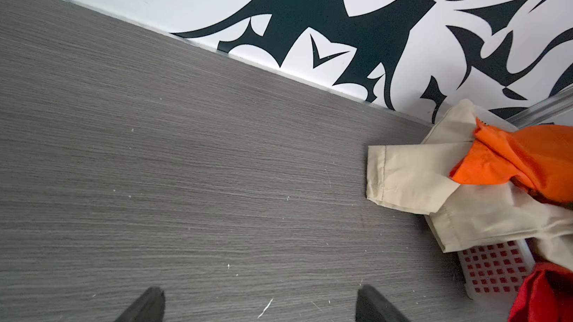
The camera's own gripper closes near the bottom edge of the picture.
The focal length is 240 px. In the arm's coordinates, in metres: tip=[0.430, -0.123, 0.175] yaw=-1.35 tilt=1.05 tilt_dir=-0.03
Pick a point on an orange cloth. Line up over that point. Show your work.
Orange cloth: pixel (536, 166)
Going straight down, the gripper lands at: (186, 311)
Gap right in the picture ≈ 0.412 m
Gap up in the picture ≈ 0.156 m
Picture right, in the arm's axes = (cos(yaw), sin(yaw)) = (cos(-1.35), sin(-1.35)) = (0.219, -0.976)
Picture up, in the arm's axes = (-sin(yaw), cos(yaw)) = (0.976, 0.219)
Move = gap right * picture right + gap up * picture up = 0.412 * (0.219, -0.976) + 0.156 * (0.976, 0.219) = (0.242, -0.368) m
Goal = tip + move = (0.430, -0.123) + (0.242, -0.368) = (0.672, -0.491) m
Length of the move = sqrt(0.242^2 + (-0.368)^2) = 0.440 m
Lined up to begin with (within 0.02 m)? 0.440 >= 0.02, so no
